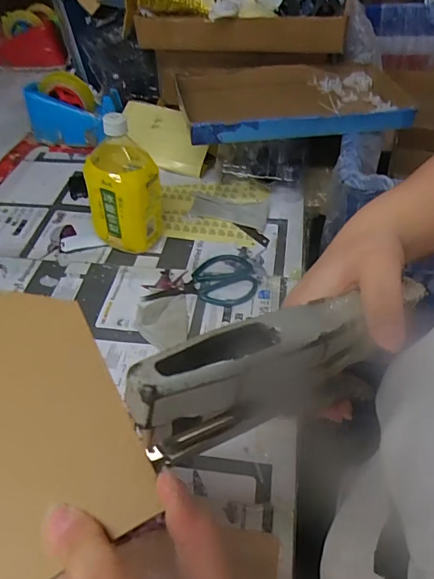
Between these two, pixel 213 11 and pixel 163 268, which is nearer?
pixel 163 268

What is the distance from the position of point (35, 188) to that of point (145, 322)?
426 mm

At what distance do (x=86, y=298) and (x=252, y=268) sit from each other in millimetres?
246

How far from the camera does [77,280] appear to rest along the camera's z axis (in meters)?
0.65

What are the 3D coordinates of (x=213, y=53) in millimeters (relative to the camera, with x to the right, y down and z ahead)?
(-6, -436, 791)

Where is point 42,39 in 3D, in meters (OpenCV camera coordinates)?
(-0.482, -0.689, 1.182)

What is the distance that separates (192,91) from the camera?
75.7 cm

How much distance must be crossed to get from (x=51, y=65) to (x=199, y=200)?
0.79m

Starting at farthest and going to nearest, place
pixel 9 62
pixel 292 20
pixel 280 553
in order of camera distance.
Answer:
pixel 9 62 → pixel 292 20 → pixel 280 553

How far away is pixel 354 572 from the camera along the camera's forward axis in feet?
0.96

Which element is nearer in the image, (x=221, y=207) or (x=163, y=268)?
(x=163, y=268)

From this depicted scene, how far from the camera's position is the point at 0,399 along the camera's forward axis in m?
0.21

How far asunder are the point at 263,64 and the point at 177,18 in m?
0.17

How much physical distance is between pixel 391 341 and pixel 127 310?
43.7 centimetres

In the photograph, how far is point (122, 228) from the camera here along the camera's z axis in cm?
62.4

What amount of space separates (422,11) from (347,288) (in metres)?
1.23

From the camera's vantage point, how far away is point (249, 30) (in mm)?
725

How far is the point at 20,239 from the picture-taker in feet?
2.35

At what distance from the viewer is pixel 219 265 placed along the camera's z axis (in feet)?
2.10

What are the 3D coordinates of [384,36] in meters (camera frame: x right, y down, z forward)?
(0.436, -0.660, 1.117)

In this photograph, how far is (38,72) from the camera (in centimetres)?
122.5

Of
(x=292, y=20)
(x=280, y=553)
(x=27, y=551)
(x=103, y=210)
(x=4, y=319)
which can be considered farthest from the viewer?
(x=292, y=20)

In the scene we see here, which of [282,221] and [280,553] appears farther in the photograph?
[282,221]
